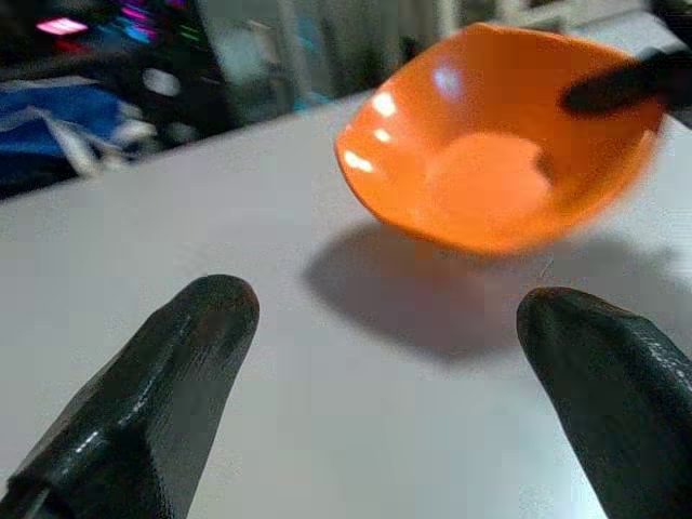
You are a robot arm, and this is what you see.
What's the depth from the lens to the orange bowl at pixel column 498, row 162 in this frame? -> About 0.326 m.
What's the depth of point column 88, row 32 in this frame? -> About 0.996 m.
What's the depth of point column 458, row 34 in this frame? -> About 0.342 m.
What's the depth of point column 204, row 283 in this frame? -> About 0.086 m.
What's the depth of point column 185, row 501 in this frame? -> About 0.072 m.
